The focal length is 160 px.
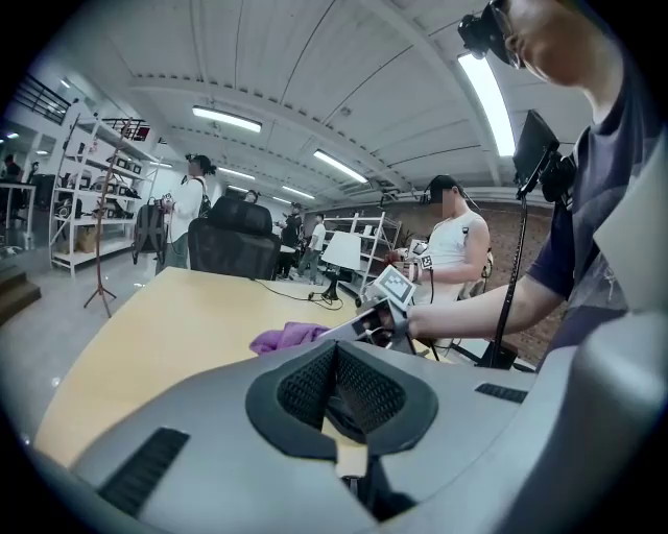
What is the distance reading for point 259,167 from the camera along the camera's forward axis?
4234mm

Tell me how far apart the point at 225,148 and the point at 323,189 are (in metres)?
3.085

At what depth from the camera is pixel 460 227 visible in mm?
630

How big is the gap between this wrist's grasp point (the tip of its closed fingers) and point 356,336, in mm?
120

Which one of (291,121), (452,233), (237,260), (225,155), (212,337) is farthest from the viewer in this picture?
(225,155)

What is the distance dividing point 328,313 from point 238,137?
4.260 metres

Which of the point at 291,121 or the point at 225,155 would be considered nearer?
the point at 291,121

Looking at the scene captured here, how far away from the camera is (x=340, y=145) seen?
7.494ft

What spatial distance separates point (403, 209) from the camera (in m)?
3.542

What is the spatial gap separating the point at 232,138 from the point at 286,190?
101.38 inches

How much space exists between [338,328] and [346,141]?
3.061 m

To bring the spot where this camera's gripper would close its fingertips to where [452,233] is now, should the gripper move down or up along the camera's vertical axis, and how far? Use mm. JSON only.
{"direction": "up", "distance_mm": 215}

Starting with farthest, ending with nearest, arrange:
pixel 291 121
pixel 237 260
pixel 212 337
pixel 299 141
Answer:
pixel 299 141 > pixel 291 121 > pixel 237 260 > pixel 212 337

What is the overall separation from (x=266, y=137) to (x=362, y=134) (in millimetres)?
2048

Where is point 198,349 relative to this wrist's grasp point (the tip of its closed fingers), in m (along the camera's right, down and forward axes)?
(-0.303, 0.129, 0.145)

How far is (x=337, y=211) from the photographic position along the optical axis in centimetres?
516.7

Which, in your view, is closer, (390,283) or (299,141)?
(390,283)

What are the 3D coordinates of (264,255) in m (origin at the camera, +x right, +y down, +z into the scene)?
(-0.419, -0.066, 0.894)

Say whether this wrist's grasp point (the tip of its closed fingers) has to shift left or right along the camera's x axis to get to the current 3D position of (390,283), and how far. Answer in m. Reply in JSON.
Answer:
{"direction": "right", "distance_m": 0.086}

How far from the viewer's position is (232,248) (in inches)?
30.31

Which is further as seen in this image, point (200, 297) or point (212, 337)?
point (200, 297)

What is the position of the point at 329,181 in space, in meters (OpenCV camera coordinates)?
(-0.162, -2.482, 4.322)

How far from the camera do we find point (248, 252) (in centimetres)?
83.4

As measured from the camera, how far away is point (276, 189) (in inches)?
200.35

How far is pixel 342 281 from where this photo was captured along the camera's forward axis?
11.691 feet

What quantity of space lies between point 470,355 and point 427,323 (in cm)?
284.5

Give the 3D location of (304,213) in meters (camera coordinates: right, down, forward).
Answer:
(-1.141, -1.976, 5.670)
